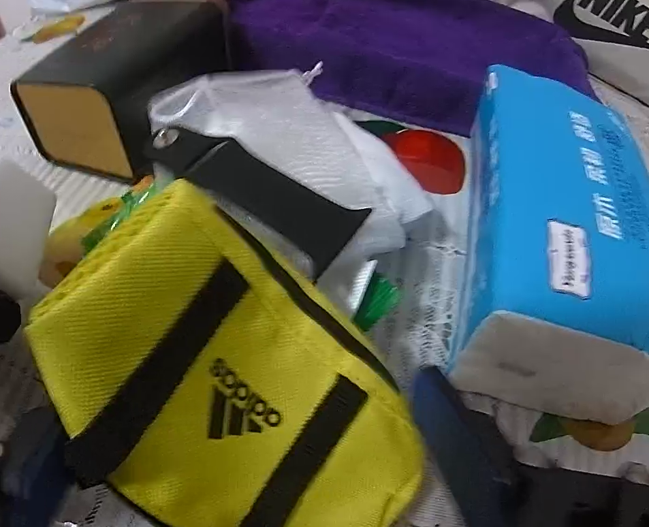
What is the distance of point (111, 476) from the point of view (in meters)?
0.081

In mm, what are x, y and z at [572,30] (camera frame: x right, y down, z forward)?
(254, -220, 312)

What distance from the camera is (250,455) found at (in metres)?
0.099

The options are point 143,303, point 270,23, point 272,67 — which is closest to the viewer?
point 143,303

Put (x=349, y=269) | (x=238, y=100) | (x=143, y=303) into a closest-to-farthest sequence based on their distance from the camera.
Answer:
(x=143, y=303) → (x=349, y=269) → (x=238, y=100)

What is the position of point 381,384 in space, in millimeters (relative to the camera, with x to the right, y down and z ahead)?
(16, 32, 108)

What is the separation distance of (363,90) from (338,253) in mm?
151

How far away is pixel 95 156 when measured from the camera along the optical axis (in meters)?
0.193

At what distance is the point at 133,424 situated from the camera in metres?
0.086

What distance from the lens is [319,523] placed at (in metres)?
0.095

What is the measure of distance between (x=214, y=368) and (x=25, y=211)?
0.285 feet

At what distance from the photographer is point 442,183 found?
0.216 m

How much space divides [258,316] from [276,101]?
0.356 feet

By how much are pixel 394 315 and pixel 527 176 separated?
0.076 m

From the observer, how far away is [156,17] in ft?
0.647

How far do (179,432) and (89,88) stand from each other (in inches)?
5.97

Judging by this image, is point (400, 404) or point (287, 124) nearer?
point (400, 404)

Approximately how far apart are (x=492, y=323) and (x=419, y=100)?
0.165m

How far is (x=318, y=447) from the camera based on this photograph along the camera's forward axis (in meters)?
0.103

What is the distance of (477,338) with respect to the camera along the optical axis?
121mm

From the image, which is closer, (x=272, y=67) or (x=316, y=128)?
(x=316, y=128)

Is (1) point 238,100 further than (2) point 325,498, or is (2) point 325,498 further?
(1) point 238,100

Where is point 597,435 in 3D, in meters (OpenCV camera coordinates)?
(0.116, 0.070, 0.136)
